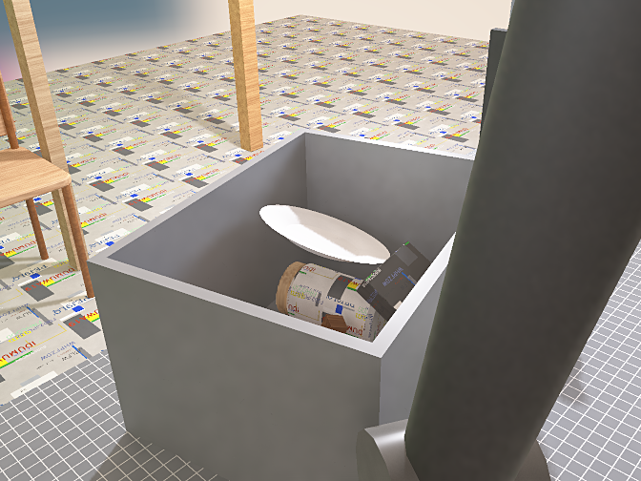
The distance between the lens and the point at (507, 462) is 356 millimeters.
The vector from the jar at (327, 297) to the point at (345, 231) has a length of 113 millimeters.
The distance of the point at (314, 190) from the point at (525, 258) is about 676 millimeters.
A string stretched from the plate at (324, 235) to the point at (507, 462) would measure 473 millimeters.
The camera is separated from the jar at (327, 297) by 749 millimeters.
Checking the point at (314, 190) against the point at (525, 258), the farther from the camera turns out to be the point at (314, 190).
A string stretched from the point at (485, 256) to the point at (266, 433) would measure 369 millimeters.
